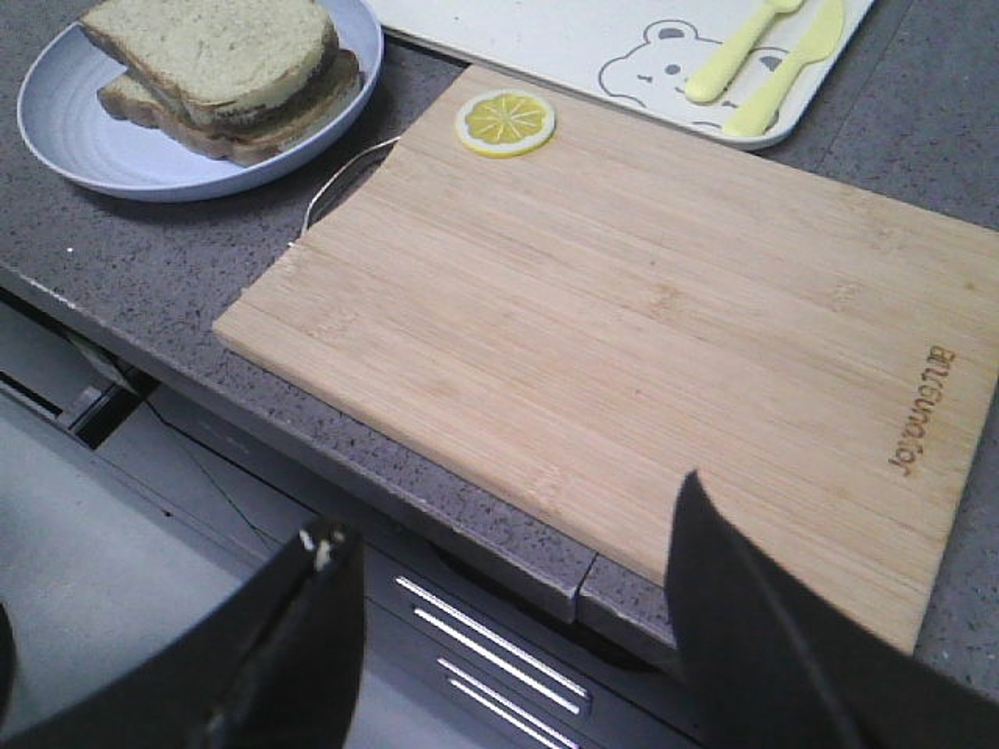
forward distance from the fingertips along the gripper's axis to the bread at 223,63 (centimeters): 36.6
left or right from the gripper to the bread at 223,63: left
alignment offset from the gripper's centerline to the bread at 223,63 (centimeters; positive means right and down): -15.8, -7.3
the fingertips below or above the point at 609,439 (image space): below
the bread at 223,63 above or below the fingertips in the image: above
